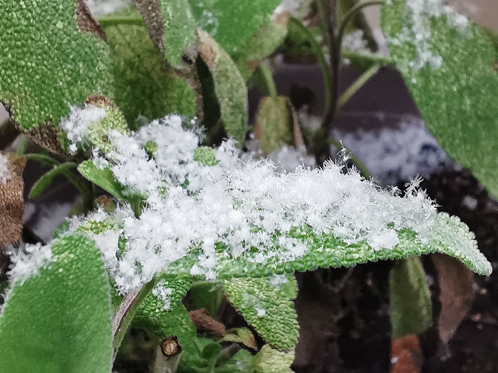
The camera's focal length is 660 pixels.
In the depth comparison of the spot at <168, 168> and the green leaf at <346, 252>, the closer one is the green leaf at <346, 252>.
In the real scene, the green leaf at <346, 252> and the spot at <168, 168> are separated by 1.7 inches, point to point.
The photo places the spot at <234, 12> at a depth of 5.5 inches.
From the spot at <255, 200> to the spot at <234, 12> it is 1.9 inches.
